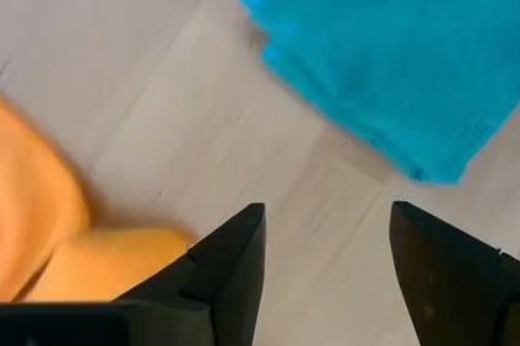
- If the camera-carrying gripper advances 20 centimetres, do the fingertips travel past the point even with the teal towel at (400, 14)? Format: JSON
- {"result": true}
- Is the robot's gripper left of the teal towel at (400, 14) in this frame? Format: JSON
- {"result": true}
